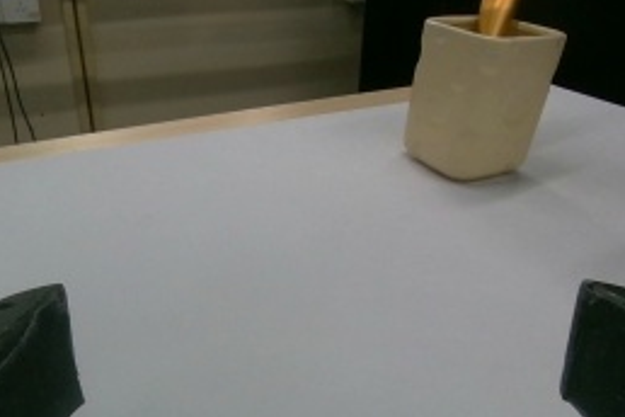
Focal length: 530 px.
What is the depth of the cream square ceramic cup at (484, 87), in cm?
37.4
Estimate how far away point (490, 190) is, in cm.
40.9
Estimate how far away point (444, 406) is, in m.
0.23
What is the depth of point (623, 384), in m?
0.08
